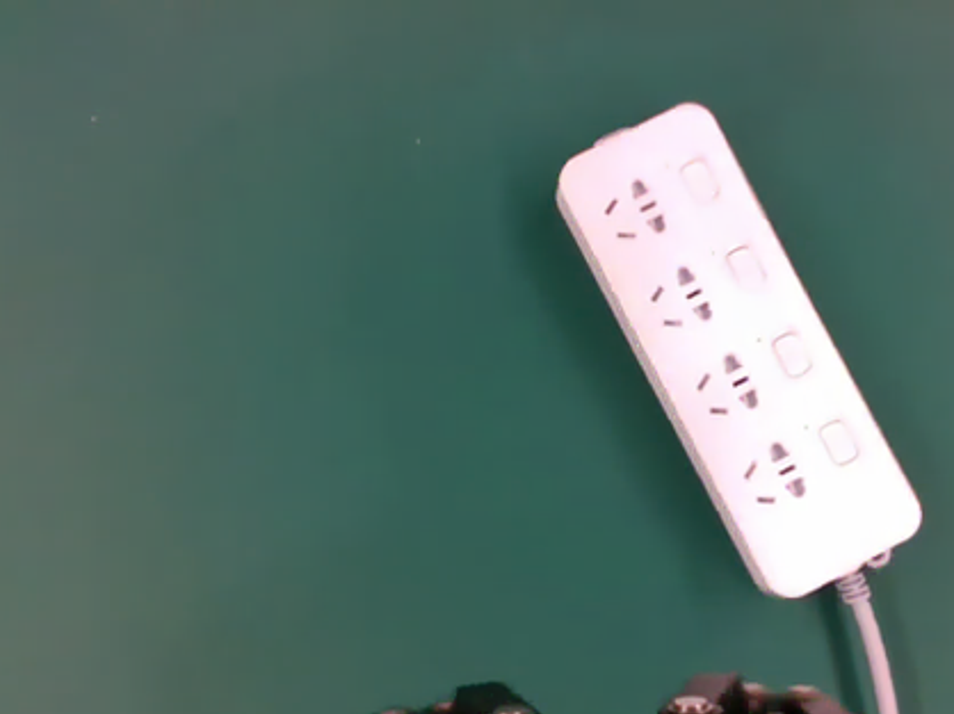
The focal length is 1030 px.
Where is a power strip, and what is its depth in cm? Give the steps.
Position in the image: (797, 468)
Opposite edges: (618, 131), (853, 572)
Apparent span = √((853 − 618)² + (572 − 131)²) = 500 px
True span ≈ 21.0 cm
Depth = focal length × true span ÷ apparent span = 1030 × 21.0 ÷ 500 = 43.3 cm
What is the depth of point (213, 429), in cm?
44.1
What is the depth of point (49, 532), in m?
0.432
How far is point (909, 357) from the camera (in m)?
0.467
